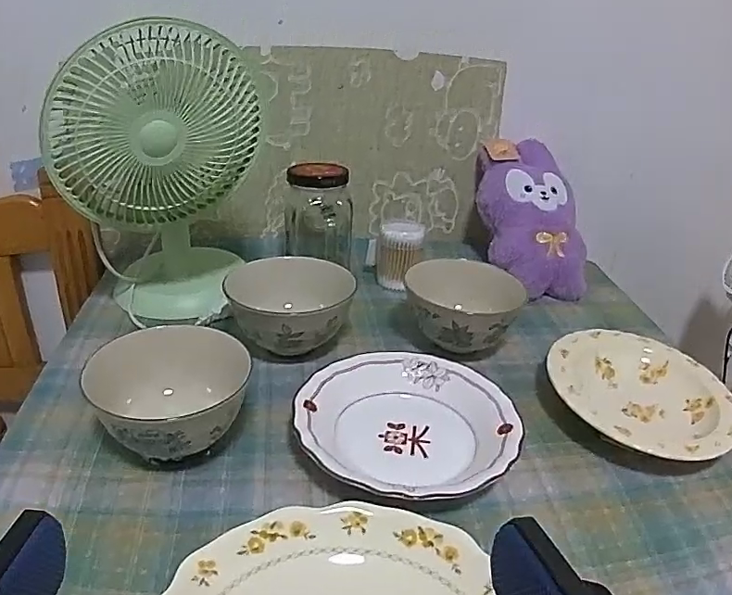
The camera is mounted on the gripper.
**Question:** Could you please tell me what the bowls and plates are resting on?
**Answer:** They are resting on a table with a plaid cover.

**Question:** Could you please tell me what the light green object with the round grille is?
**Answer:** An electric fan

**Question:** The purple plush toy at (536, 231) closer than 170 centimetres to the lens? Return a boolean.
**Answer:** True

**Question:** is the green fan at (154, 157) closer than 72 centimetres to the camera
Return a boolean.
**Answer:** True

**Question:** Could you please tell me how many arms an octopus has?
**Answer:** Eight arms

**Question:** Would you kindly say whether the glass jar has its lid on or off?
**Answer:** The glass jar has its lid on.

